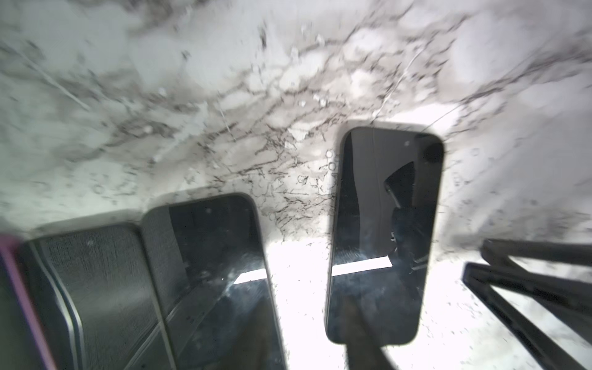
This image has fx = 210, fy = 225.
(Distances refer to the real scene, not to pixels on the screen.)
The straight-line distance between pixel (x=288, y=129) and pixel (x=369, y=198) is 73 millimeters.
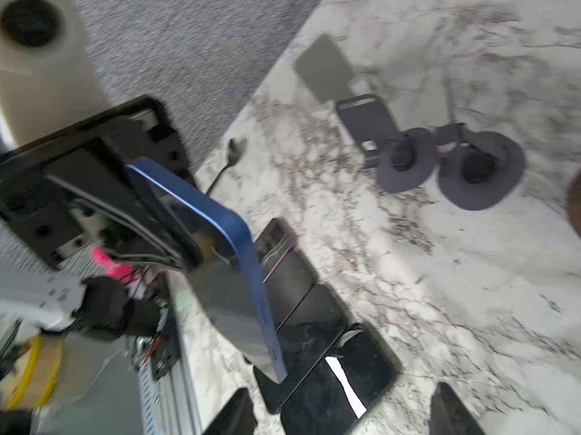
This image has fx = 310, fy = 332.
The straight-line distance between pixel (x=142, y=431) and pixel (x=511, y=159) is 646 millimeters.
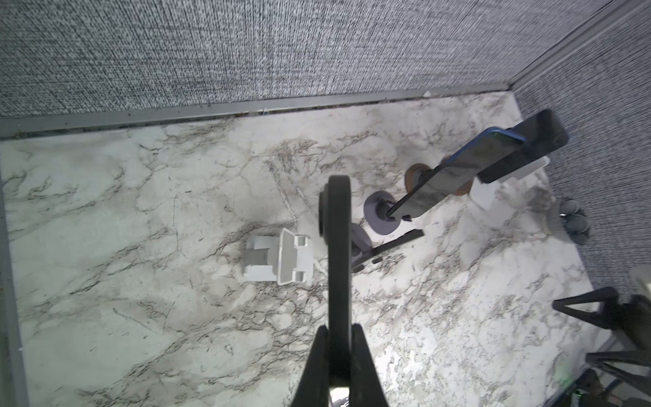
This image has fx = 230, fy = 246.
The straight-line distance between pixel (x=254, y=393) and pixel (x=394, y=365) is 235 millimeters.
